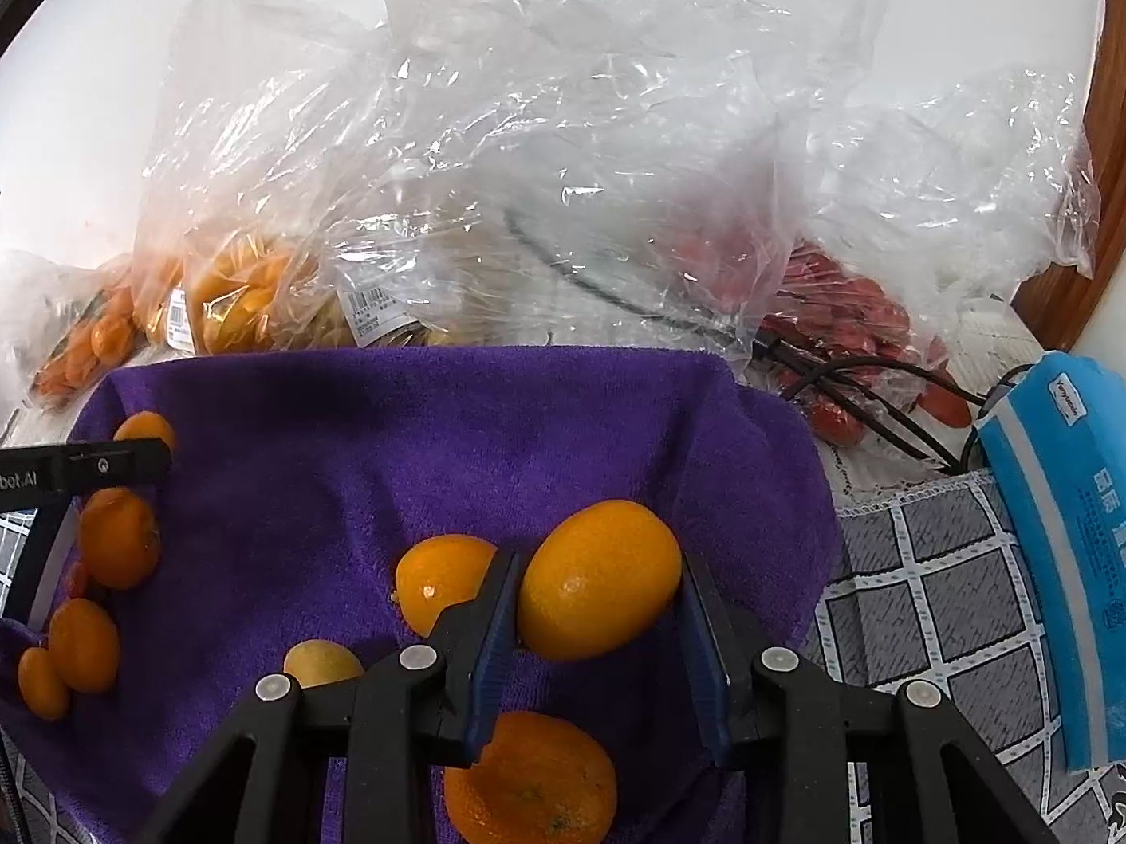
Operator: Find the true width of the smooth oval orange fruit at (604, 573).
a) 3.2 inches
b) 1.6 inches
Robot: b) 1.6 inches
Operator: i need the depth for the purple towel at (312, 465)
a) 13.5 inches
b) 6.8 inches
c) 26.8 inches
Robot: b) 6.8 inches
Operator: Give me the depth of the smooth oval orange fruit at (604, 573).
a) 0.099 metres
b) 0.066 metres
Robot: a) 0.099 metres
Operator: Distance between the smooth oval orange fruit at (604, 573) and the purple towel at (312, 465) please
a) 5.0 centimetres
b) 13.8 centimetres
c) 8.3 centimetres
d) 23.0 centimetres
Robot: b) 13.8 centimetres
